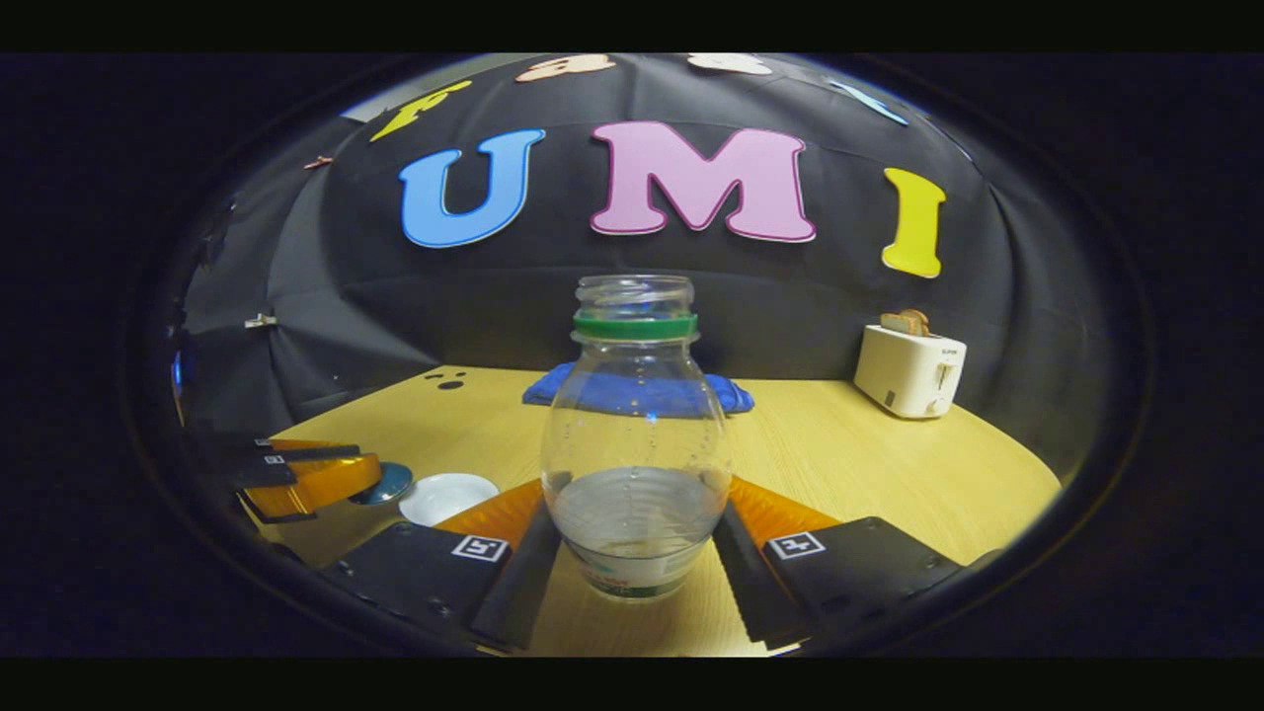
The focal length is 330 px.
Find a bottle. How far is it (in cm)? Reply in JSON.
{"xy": [634, 452], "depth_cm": 8.9}
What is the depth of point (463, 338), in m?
0.707
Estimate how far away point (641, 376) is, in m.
0.090
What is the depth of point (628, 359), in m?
0.091
